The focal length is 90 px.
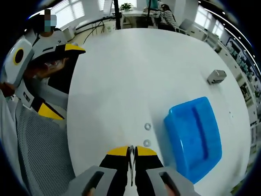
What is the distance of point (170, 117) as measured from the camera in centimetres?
14.2

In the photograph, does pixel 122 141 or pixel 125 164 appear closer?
pixel 125 164

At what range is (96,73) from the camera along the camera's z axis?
24.0cm

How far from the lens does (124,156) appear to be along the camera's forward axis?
74mm

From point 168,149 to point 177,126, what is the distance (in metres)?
0.066

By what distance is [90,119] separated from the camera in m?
0.184

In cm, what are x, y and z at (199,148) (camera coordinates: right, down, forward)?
(17.5, 11.2, 14.7)

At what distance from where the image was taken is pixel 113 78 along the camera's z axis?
22.8 centimetres

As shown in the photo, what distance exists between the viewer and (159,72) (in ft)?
0.779

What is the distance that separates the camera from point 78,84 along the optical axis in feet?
0.742

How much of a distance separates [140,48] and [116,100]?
23.9cm

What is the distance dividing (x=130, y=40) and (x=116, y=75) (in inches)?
9.22

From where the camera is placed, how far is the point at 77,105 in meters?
0.199

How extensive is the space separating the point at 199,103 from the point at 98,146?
0.257m

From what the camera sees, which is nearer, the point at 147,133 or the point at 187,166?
the point at 187,166

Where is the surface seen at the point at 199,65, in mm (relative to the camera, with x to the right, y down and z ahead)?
(311, -181, 270)

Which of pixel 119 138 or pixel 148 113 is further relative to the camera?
pixel 148 113
